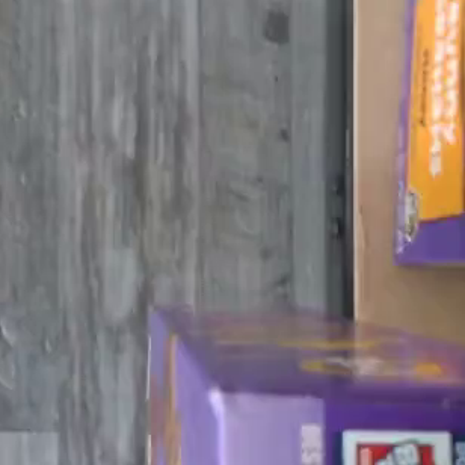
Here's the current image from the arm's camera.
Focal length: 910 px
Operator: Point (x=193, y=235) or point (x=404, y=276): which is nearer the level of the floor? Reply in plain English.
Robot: It's point (x=193, y=235).
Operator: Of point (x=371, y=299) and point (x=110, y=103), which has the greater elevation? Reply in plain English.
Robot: It's point (x=371, y=299).
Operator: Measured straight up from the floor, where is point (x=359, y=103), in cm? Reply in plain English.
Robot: It's 6.6 centimetres up.
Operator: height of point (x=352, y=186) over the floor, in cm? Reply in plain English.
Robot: Its height is 6.3 centimetres.
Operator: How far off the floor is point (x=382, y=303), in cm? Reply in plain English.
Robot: It's 6.8 centimetres up.
